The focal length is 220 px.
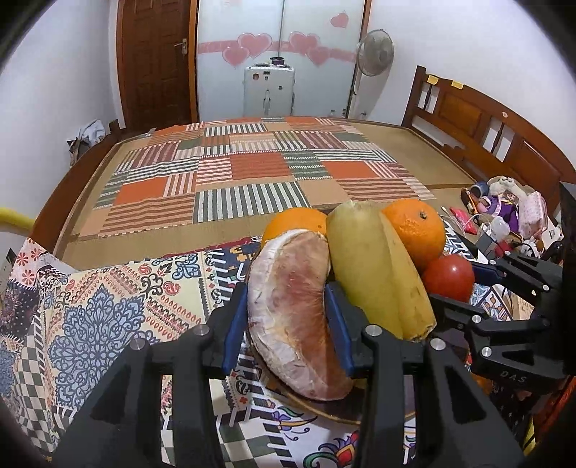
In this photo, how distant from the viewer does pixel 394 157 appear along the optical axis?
86.9 centimetres

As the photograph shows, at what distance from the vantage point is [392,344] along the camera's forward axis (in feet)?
0.21

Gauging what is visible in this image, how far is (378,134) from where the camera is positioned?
43.32 inches

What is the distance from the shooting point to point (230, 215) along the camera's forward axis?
51.1 cm

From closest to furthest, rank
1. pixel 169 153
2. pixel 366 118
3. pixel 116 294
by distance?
pixel 116 294
pixel 169 153
pixel 366 118

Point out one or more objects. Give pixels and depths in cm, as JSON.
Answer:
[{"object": "patterned tablecloth", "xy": [108, 310], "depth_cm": 14.2}, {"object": "peeled pomelo wedge", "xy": [295, 310], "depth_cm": 10.5}, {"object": "striped quilt", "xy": [252, 169], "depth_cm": 66.4}]

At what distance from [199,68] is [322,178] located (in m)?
1.59

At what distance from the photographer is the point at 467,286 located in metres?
0.12

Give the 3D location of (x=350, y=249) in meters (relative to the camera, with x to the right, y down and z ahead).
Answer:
(0.033, 0.009, 0.114)

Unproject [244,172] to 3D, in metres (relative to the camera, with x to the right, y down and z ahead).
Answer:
(-0.133, -0.181, 0.649)

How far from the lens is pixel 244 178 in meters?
0.62

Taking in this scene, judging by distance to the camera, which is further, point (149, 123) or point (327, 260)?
point (149, 123)

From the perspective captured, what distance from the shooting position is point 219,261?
19.5 cm

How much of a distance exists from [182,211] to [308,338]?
502mm

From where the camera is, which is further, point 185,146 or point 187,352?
point 185,146

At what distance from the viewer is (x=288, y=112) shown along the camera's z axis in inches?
58.65

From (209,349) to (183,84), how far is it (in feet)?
8.49

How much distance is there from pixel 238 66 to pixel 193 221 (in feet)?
5.43
